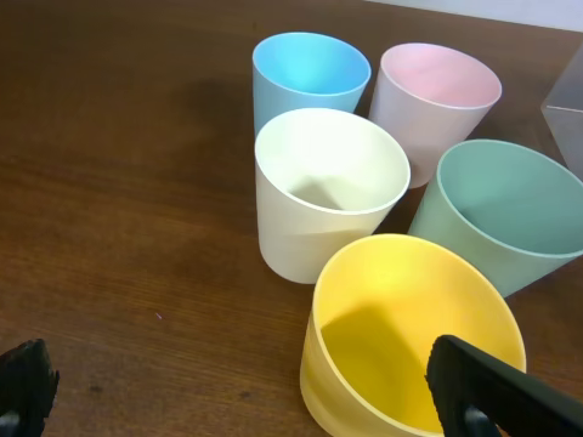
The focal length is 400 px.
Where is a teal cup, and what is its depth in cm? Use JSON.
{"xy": [509, 211], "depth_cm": 23.1}
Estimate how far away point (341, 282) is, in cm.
17.5
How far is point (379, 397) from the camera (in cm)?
20.0
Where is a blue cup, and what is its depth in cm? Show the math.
Pixel: (310, 68)
Opposite edges: (253, 87), (367, 60)
Size in pixels = √((367 - 253)² + (87 - 60)²) = 117 px
Actual size ≈ 7.7 cm
Depth = focal length · actual size / size in pixels = 400 · 7.7 / 117 = 26.3 cm
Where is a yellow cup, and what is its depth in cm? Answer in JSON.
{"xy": [402, 293], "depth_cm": 18.4}
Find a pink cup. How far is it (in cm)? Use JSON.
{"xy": [460, 86], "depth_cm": 27.5}
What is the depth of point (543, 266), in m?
0.169
